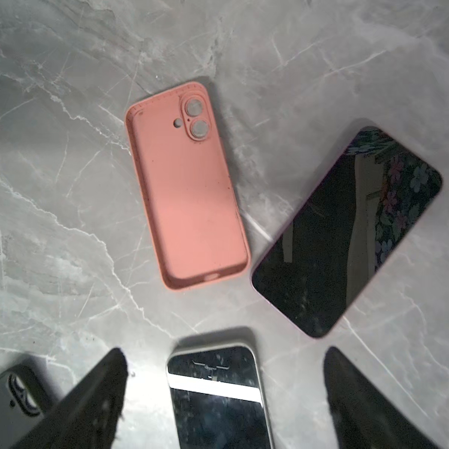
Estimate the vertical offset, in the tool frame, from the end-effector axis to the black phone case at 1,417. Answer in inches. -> You'd move 6.1 in down.
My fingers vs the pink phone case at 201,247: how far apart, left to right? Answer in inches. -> 0.5 in left, roughly.
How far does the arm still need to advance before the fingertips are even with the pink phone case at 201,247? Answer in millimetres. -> Around 112 mm forward.
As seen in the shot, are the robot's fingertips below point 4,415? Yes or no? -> No.
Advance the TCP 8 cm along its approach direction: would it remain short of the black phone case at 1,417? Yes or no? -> No.
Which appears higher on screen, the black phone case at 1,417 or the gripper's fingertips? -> In the photo, the gripper's fingertips appear higher than the black phone case at 1,417.
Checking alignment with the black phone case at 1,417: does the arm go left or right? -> From what I can see, left.
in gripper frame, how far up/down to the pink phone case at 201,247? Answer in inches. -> It's 1.0 in down in the gripper's frame.
